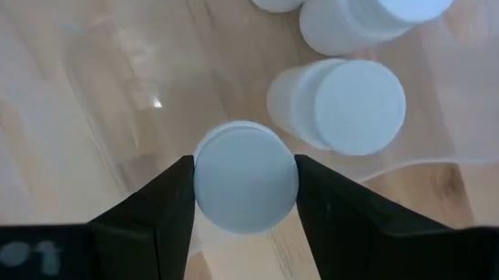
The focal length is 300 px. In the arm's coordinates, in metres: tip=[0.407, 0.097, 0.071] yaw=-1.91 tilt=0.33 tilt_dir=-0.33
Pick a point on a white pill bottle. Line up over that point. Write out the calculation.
White pill bottle: pixel (245, 176)
Where the gripper would land: (248, 169)
Gap right in the picture ≈ -0.002 m
Gap up in the picture ≈ -0.001 m
Picture right, in the arm's axes = (cos(yaw), sin(yaw)) = (cos(-1.91), sin(-1.91)) = (-0.333, -0.943)
Picture up, in the arm's axes = (-sin(yaw), cos(yaw)) = (0.943, -0.333)
Move = gap right × picture right + gap up × picture up = -0.002 × (-0.333, -0.943) + (-0.001) × (0.943, -0.333) = (0.000, 0.002) m
Target = tip + move = (0.407, 0.097) + (0.000, 0.002) = (0.407, 0.099) m
Length of the move = √(0.000² + 0.002²) = 0.002 m
Already lined up (within 0.02 m)? 0.002 < 0.02, so yes
